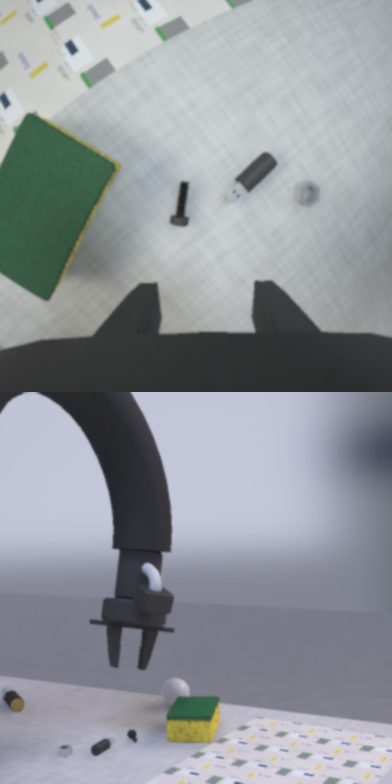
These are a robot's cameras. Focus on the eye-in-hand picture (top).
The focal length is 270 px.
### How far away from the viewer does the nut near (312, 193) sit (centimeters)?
17.8

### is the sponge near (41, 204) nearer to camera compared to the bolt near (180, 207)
yes

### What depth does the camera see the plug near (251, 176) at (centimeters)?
15.9

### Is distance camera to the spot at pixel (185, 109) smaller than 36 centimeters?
yes

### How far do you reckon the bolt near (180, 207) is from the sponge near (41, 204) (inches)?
3.1

